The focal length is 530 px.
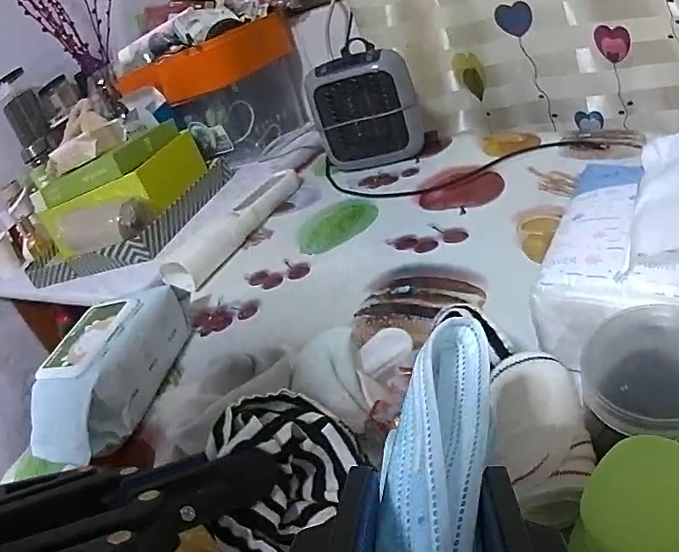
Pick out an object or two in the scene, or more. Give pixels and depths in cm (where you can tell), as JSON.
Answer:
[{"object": "folded blue face mask", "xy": [436, 445], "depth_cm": 11.0}, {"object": "lime-green lidded cup", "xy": [649, 506], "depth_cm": 13.4}, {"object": "tissue pack", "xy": [632, 239], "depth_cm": 22.4}, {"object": "clear lid", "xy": [662, 368]}]

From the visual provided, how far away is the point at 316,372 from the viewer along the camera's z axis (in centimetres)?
28.3

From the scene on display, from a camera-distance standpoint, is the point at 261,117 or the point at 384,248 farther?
the point at 261,117

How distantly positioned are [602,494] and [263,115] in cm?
80.7

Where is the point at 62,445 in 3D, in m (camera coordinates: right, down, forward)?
(-0.206, 0.113, 0.333)

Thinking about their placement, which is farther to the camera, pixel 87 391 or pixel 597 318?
pixel 87 391

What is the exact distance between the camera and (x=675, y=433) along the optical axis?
0.16 metres

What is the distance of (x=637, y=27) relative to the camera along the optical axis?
0.52 metres

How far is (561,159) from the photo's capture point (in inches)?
19.05

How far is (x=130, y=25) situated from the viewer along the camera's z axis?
0.78m

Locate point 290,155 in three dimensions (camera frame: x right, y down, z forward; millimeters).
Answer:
(-77, -183, 793)

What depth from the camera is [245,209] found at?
57.9cm

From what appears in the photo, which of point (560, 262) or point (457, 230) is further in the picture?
point (457, 230)

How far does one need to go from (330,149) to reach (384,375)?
38.7 centimetres

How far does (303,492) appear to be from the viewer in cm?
18.3

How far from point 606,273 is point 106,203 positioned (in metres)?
0.62

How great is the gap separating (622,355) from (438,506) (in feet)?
0.43

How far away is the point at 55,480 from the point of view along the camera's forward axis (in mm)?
171
